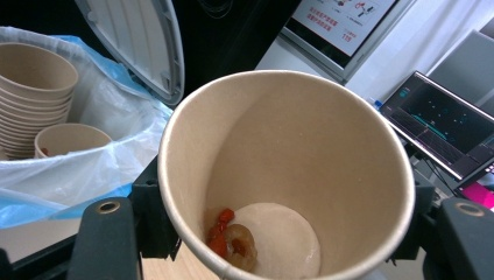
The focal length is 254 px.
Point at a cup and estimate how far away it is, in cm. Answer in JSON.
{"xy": [280, 175], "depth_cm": 13.7}
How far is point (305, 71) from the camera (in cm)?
154.1
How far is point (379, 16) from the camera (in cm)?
126.7
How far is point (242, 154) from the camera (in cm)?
12.4
